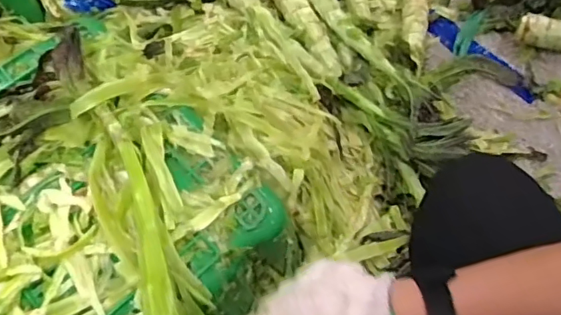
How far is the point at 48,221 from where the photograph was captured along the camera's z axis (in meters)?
0.552

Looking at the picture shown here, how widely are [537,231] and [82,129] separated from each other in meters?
0.495

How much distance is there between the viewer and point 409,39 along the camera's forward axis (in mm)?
976

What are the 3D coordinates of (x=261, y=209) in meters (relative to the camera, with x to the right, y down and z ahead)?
(-0.019, 0.053, 0.538)

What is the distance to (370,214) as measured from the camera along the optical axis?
0.774m

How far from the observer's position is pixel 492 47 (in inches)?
42.41

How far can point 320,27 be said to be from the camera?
94.6cm

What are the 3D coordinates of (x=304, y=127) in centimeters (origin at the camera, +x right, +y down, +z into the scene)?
(3.5, -4.2, 74.6)

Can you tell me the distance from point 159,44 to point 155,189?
0.447m

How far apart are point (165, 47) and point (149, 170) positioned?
406 mm

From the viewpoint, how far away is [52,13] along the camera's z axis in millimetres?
1060

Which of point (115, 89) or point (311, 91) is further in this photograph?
point (311, 91)

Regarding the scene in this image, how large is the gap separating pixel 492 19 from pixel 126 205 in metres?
0.892

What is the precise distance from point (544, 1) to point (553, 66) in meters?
0.150

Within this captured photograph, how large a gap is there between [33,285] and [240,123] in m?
0.297

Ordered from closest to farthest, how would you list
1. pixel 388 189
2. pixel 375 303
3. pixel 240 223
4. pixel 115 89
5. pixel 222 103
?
1. pixel 375 303
2. pixel 240 223
3. pixel 115 89
4. pixel 222 103
5. pixel 388 189

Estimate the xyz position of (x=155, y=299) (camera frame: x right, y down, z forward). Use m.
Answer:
(-0.102, 0.116, 0.447)

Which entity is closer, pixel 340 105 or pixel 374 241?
pixel 374 241

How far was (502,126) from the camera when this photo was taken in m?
0.998

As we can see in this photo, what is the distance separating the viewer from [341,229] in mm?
730

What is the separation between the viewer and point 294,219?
0.673m

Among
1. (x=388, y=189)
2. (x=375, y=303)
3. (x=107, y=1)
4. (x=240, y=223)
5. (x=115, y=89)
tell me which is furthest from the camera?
(x=107, y=1)
